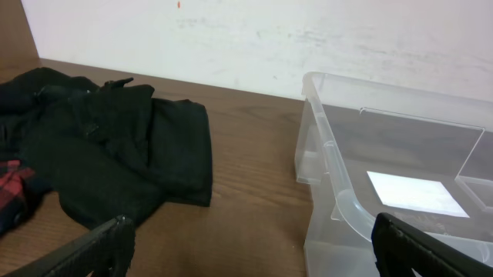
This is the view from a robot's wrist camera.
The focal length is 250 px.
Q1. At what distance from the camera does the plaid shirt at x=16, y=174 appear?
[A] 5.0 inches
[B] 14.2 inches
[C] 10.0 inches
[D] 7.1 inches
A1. C

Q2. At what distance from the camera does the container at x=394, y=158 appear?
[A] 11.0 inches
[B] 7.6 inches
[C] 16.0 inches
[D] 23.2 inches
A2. C

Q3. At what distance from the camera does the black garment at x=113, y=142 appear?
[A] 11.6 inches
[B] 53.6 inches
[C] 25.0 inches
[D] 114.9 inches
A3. A

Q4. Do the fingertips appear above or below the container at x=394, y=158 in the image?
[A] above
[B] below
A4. B

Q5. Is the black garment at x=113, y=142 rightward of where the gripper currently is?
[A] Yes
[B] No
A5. B

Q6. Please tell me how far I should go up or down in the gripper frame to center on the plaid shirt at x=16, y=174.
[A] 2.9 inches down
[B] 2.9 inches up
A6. A

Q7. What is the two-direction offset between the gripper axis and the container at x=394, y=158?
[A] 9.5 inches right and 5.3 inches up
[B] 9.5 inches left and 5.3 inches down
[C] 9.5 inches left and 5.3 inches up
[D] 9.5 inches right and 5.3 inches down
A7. D

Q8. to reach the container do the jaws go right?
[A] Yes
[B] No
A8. A

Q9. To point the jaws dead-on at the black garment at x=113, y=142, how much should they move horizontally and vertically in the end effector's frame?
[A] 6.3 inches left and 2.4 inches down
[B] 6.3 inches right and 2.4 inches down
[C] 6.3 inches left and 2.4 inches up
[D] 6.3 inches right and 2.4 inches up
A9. A

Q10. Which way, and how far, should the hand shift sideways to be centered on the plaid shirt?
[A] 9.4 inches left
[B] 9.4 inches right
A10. A

